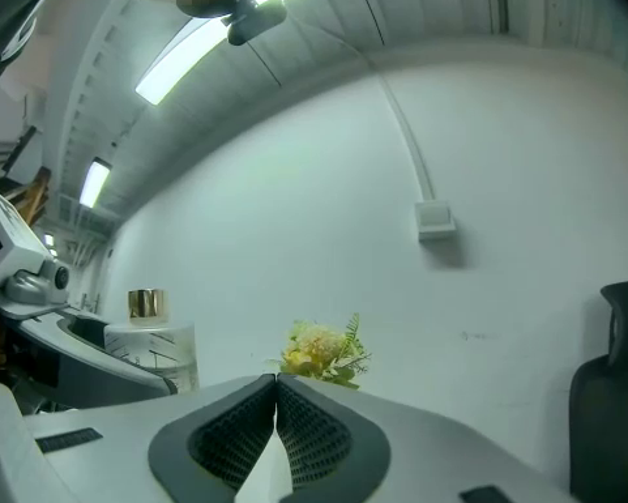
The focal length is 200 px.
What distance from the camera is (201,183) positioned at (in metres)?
1.00

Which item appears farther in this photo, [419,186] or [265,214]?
[265,214]

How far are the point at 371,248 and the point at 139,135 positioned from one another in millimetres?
2218

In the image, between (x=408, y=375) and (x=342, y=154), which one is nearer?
(x=408, y=375)

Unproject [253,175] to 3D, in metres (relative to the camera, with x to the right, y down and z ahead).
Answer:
(-0.253, -0.336, 0.811)

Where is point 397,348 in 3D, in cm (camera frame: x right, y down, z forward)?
(19.4, 21.2, 40.7)

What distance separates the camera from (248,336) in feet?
1.85

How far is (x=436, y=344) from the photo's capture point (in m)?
0.38

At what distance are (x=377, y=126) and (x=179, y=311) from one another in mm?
1112

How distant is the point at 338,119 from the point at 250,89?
0.94 metres

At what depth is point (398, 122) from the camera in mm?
612

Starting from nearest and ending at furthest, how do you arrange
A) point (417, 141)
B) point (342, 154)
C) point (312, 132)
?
point (417, 141) < point (342, 154) < point (312, 132)

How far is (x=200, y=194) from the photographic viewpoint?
0.97 m

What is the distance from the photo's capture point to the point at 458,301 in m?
0.39

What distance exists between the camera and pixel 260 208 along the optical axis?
725 millimetres

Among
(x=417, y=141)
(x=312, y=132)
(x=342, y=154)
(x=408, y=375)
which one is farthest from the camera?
(x=312, y=132)

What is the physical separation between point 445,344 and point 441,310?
0.07 m

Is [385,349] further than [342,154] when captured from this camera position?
No

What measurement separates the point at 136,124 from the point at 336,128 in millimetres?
1832

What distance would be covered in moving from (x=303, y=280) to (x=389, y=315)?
24.7cm

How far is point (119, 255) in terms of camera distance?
56.04 inches

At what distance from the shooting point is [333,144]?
0.69m

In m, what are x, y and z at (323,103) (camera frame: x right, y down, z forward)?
(0.062, -0.667, 0.799)
